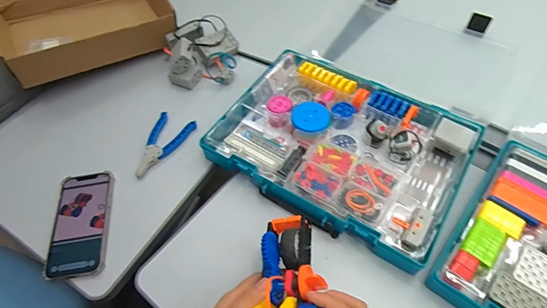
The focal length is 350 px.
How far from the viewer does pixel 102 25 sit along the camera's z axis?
77.3 cm

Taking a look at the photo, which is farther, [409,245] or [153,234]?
[153,234]

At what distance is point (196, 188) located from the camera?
1.782 feet

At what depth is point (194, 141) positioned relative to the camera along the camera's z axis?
1.949 feet

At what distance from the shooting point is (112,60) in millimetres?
670

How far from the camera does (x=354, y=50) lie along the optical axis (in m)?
0.70

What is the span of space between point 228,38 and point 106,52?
0.23 metres

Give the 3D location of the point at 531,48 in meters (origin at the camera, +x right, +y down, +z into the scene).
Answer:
(0.487, -0.199, 0.674)

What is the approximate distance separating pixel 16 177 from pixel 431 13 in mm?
906

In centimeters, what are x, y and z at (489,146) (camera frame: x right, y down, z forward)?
(34.0, -1.1, 55.6)

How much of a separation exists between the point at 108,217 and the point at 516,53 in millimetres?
777

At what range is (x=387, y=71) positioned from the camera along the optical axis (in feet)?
2.27

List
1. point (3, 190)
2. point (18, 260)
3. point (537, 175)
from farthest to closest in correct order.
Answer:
point (18, 260)
point (3, 190)
point (537, 175)

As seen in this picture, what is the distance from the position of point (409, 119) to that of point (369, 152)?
0.08 metres

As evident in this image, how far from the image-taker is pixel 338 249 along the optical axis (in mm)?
472

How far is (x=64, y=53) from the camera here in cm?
59.6

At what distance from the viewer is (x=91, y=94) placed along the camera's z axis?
693 millimetres

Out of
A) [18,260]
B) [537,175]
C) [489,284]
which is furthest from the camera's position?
[18,260]

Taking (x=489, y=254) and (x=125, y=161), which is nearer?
(x=489, y=254)

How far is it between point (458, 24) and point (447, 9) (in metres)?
0.05

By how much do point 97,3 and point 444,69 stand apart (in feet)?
2.42

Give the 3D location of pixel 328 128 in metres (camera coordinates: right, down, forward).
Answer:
(0.087, -0.039, 0.558)
